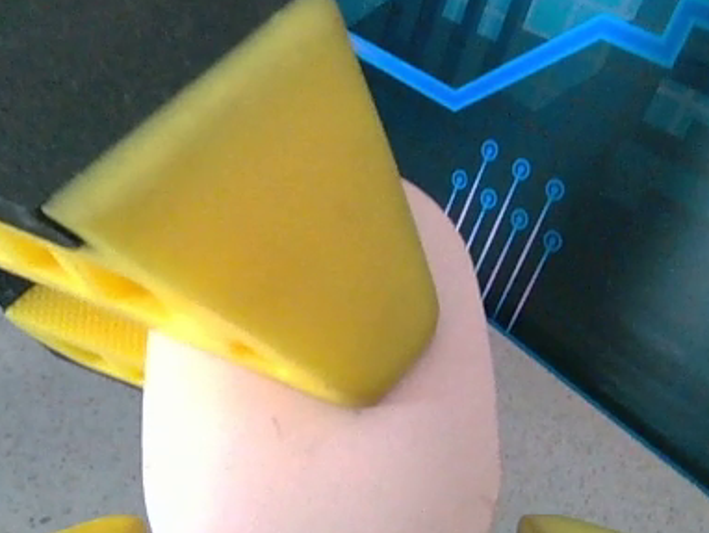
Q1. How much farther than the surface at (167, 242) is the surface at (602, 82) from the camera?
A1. 51.0 cm, approximately.

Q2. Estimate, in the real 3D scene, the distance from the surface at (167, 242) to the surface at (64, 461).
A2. My estimate is 38.6 cm.

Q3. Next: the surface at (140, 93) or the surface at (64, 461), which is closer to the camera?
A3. It's the surface at (140, 93).

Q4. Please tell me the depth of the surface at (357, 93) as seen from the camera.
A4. 6.9 cm.

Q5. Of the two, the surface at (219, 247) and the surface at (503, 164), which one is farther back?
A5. The surface at (503, 164) is farther.

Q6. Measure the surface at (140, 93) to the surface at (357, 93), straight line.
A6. About 2.0 cm, straight-line.

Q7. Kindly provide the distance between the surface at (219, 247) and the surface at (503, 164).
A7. ~60.8 cm

